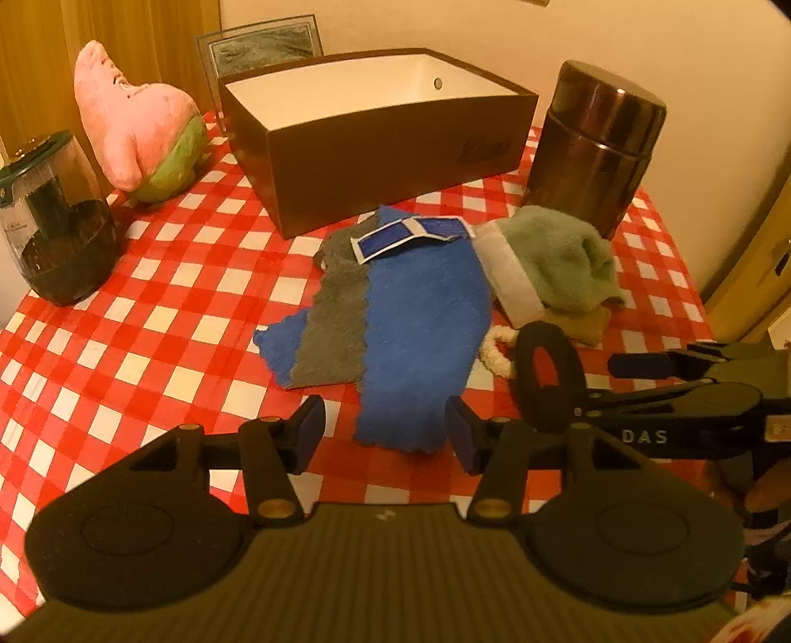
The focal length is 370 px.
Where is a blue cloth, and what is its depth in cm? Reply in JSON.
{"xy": [429, 306], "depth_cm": 23.9}
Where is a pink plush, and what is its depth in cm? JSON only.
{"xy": [133, 126], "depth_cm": 29.4}
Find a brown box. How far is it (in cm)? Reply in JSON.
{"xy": [330, 137], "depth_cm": 28.7}
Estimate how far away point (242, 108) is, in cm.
29.8
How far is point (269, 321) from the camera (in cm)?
28.9
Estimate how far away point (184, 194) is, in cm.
39.1
